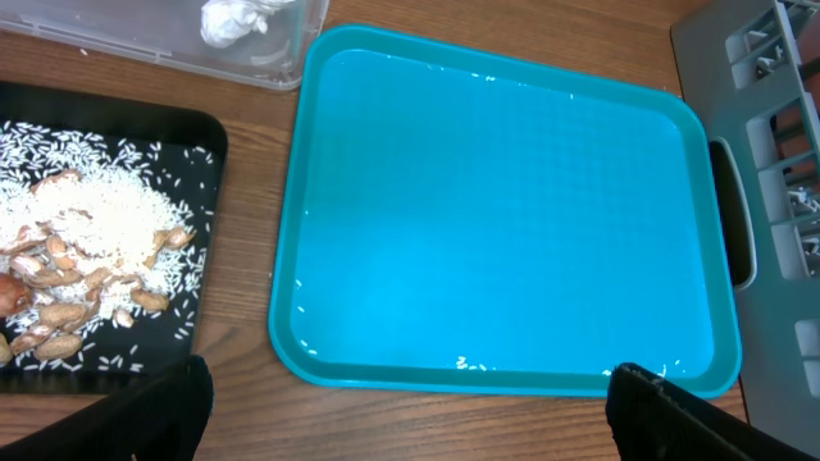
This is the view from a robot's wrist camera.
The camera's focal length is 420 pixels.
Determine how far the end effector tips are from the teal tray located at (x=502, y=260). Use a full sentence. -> The distance separating the teal tray located at (x=502, y=260) from the fingertips is 27.3 centimetres.
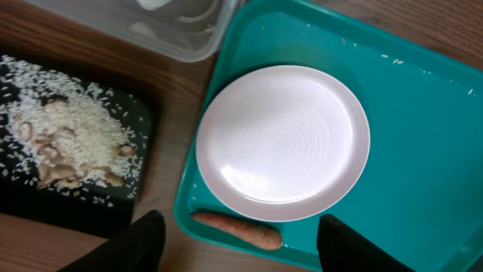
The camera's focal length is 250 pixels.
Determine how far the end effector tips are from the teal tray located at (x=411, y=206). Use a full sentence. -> The distance separating the teal tray located at (x=411, y=206) from the fingertips is 31.8 centimetres.
